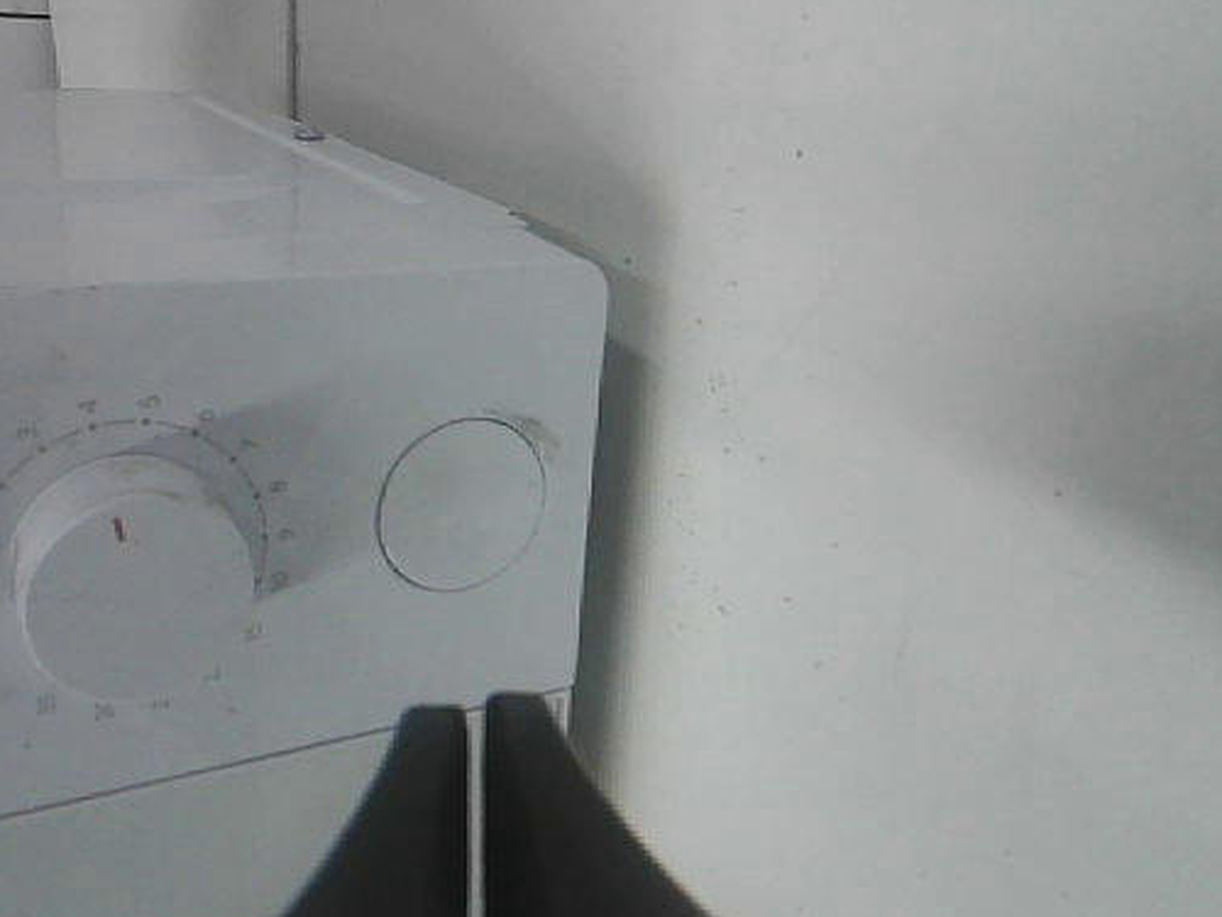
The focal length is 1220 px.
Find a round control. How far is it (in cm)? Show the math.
Location: (460, 504)
Endpoints: (460, 421), (460, 590)
Apparent span = 590 - 421 = 169 px
Physical span ≈ 3.4 cm
Depth = focal length × physical span / apparent span = 1220 × 3.4 / 169 = 24.5 cm
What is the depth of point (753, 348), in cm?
21.9
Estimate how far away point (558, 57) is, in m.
0.274
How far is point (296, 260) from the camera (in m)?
0.216
